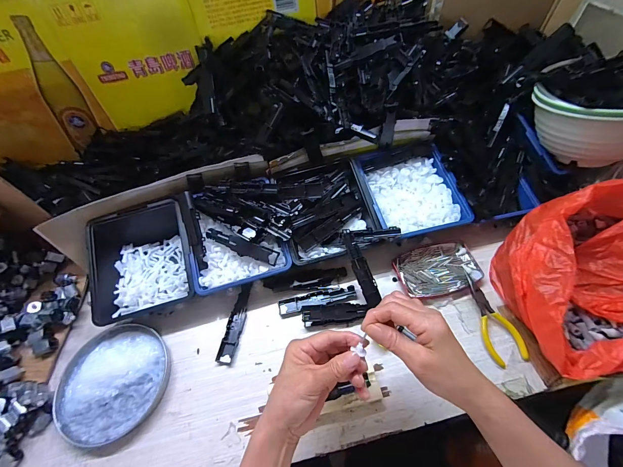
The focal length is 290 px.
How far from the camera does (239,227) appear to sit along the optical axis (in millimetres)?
436

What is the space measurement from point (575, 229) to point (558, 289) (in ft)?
0.418

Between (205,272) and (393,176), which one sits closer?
(205,272)

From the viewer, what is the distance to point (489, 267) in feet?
1.469

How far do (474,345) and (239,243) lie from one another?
35.9cm

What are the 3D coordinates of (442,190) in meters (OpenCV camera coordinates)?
(0.216, -0.071, 0.475)

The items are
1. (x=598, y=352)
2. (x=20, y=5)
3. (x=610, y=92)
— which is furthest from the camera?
(x=20, y=5)

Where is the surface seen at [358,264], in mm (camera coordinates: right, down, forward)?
(69, 45, 420)

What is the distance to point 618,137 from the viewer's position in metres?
0.356

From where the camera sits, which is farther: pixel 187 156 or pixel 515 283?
pixel 187 156

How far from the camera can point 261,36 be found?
51.5 cm

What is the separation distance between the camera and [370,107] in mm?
438

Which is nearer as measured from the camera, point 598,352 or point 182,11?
point 598,352

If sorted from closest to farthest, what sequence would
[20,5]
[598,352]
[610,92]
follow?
[598,352], [610,92], [20,5]

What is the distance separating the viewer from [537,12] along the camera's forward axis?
0.533m

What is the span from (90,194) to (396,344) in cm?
59.7

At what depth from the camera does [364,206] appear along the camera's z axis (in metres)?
0.463

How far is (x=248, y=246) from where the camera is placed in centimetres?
42.8

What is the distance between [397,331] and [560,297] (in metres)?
0.221

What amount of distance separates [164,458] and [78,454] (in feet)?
0.362

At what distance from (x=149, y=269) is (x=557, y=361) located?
0.575 m

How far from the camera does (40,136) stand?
1.930ft

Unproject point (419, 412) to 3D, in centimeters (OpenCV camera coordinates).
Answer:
(13.4, 22.2, 35.6)
